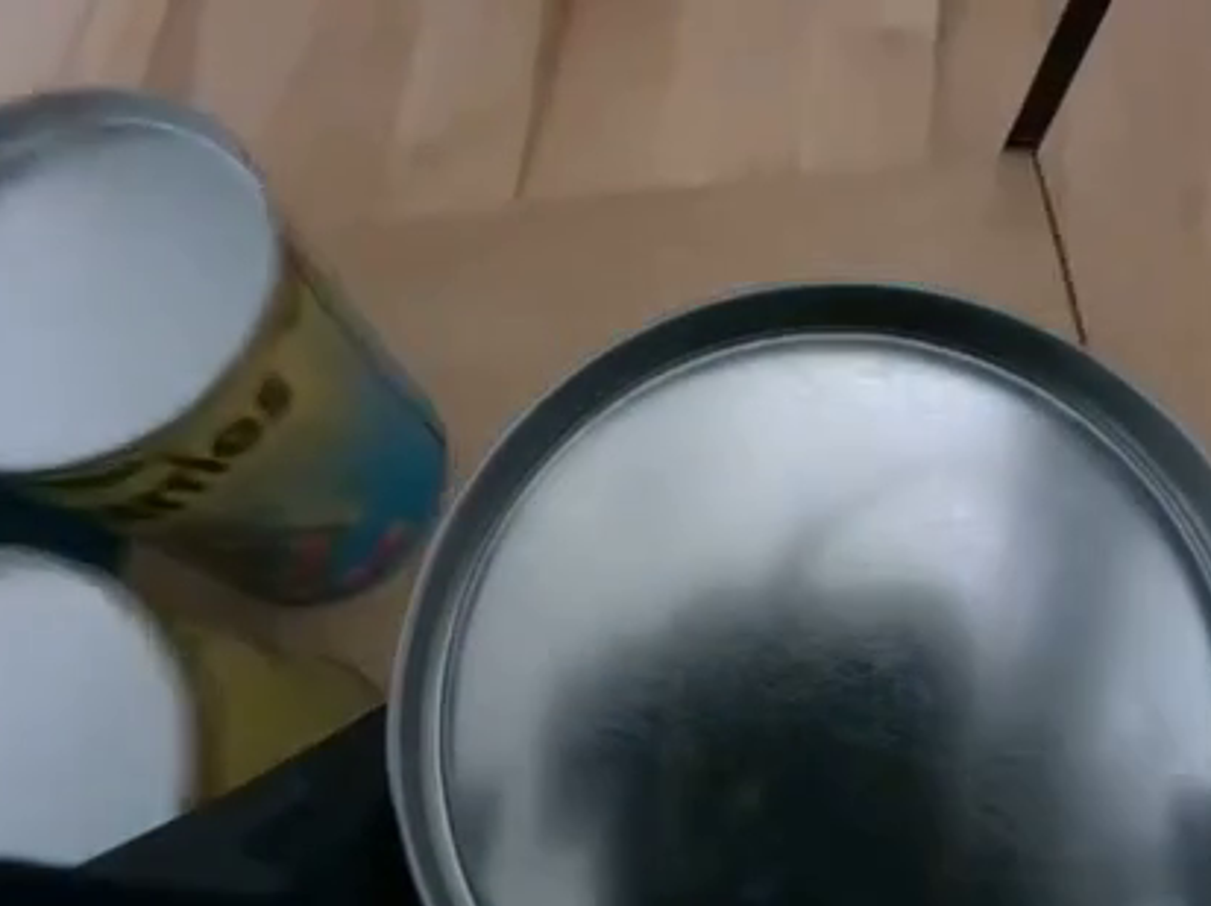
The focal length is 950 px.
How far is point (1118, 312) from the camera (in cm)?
31.0
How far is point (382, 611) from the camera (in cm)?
23.8
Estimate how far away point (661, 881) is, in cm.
7.5
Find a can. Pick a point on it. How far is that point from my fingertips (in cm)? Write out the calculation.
Where the fingertips would meet: at (830, 702), depth ≈ 11.0 cm
Can: at (101, 347), depth ≈ 15.1 cm
Forward = object depth - fingertip depth = 15.1 - 11.0 = 4.1 cm
Right of the fingertips ≈ -11.3 cm
Down from the fingertips ≈ -4.9 cm
Straight-line distance = sqrt(forward^2 + right^2 + down^2) = sqrt(4.1^2 + (-11.3)^2 + (-4.9)^2) = 13.0 cm
